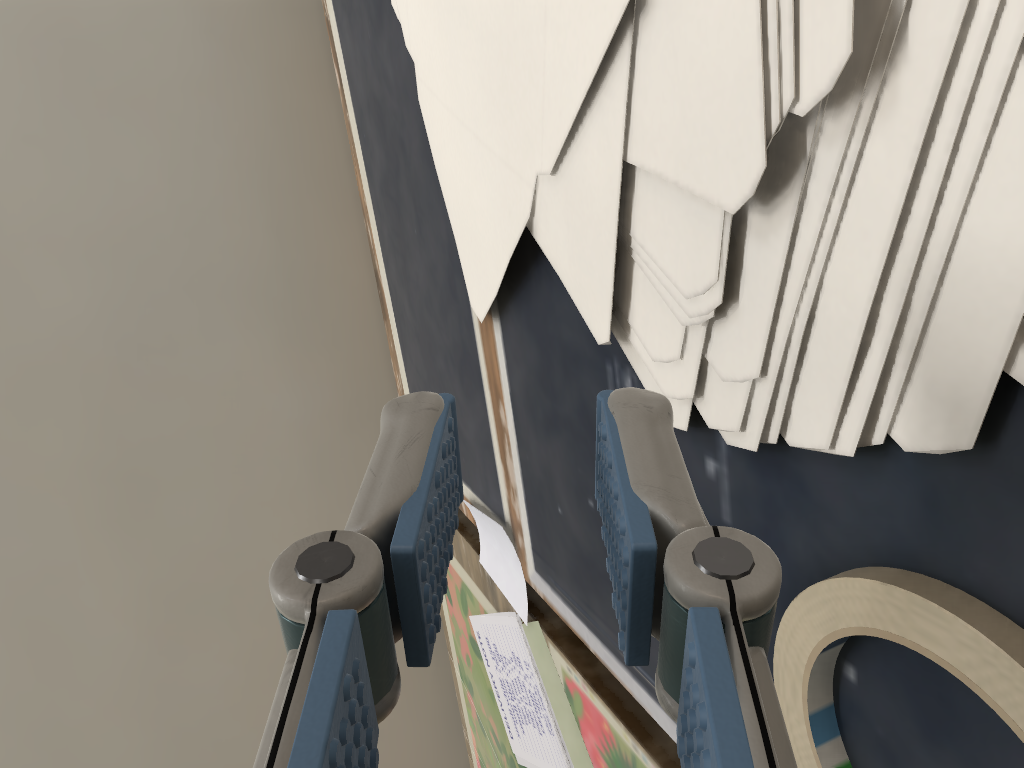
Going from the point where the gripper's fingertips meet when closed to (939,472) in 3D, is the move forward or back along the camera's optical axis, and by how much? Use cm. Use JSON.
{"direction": "forward", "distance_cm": 2.8}

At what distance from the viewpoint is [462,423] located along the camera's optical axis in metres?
0.504

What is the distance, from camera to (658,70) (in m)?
0.191

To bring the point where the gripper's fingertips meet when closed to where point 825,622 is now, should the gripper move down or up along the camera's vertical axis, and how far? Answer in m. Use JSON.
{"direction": "down", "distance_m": 0.042}

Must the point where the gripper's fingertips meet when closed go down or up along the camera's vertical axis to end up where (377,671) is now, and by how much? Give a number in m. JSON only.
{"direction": "down", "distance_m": 0.021}

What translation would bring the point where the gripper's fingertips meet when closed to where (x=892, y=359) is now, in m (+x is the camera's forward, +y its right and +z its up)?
(0.026, 0.078, 0.024)

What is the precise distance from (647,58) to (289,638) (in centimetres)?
16.3

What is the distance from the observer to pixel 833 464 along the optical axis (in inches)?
7.56

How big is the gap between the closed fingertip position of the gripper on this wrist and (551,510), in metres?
0.257

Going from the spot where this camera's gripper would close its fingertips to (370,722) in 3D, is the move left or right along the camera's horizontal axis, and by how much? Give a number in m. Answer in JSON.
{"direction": "left", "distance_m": 0.021}

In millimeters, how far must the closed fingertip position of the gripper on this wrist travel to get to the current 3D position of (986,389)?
89

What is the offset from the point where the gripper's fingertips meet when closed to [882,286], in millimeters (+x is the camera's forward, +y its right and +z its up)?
(21, 73, 39)

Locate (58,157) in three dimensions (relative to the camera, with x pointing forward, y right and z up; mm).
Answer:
(595, -354, 177)

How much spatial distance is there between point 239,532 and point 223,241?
0.873 ft

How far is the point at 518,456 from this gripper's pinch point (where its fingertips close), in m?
0.281

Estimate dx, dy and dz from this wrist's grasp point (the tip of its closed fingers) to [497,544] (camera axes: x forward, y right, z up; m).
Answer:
(0.359, -0.012, -0.085)

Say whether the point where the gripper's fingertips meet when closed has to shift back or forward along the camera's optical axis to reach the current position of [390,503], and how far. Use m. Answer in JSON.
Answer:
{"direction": "back", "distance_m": 0.023}

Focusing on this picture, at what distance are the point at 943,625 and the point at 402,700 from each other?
741mm

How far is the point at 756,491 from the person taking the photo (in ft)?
0.736

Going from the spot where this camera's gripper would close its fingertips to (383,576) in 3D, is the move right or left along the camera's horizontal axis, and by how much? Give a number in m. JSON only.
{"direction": "left", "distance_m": 0.020}
